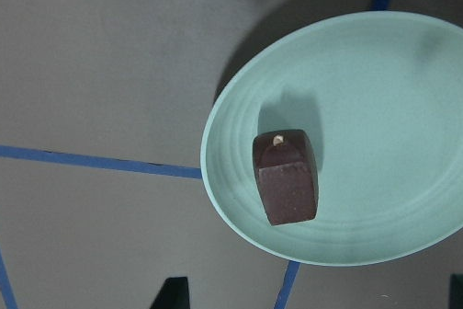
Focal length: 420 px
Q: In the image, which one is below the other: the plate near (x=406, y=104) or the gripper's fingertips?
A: the gripper's fingertips
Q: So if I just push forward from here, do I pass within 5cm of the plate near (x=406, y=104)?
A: no
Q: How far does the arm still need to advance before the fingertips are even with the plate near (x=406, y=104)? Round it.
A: approximately 11cm
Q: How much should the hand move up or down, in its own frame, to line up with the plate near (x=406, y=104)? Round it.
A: up 6cm
